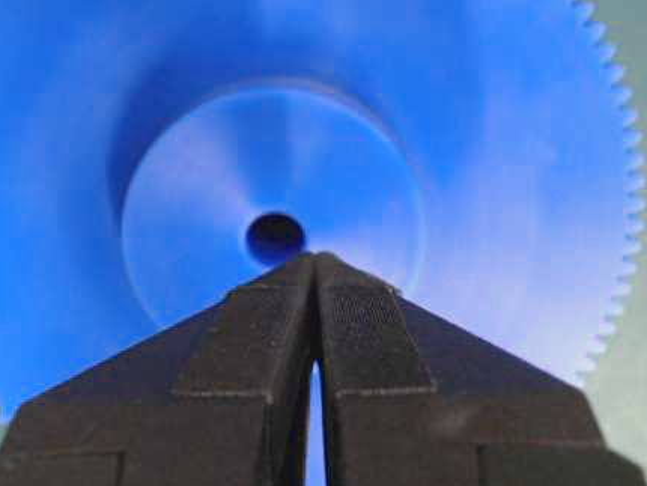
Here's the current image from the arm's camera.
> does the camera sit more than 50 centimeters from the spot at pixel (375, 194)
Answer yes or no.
No.
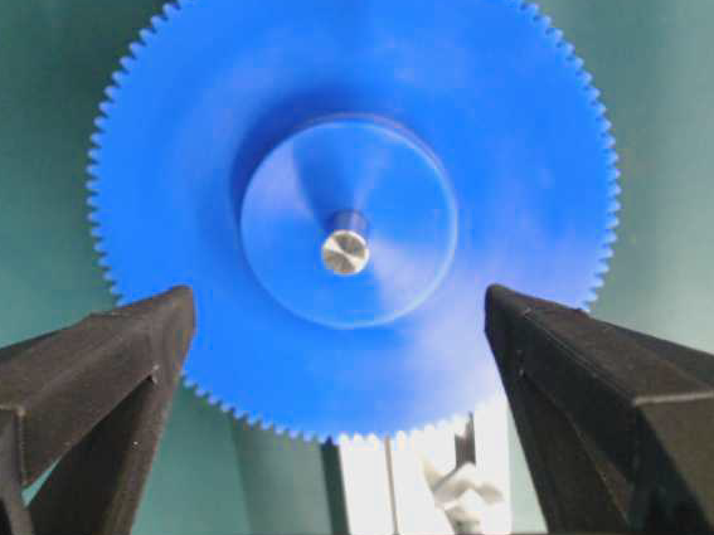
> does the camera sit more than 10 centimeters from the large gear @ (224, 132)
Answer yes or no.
Yes.
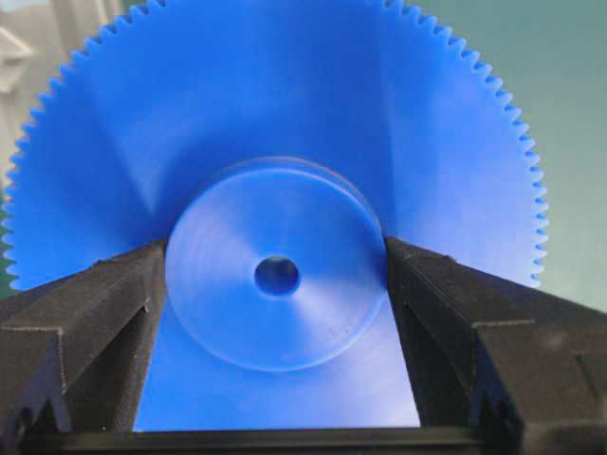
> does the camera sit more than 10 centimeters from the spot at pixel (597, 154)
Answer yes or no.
Yes.
